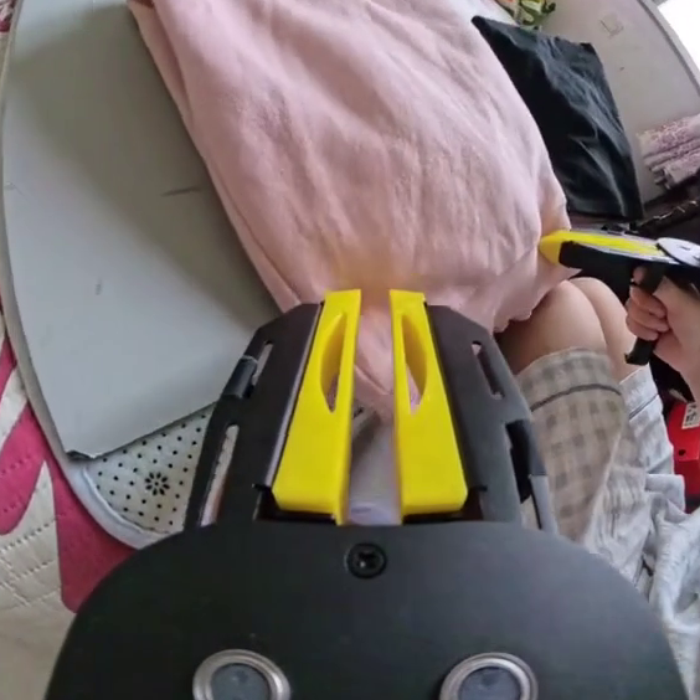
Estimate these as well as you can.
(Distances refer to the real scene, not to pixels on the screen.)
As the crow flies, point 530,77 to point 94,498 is 27.5in.
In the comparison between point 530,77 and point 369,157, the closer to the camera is point 369,157.
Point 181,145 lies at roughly 6.5in from the camera.
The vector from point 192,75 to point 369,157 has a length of 4.3in.
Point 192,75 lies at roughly 5.3in from the camera.
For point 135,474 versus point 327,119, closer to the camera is point 135,474.
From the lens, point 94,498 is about 4.7in away.
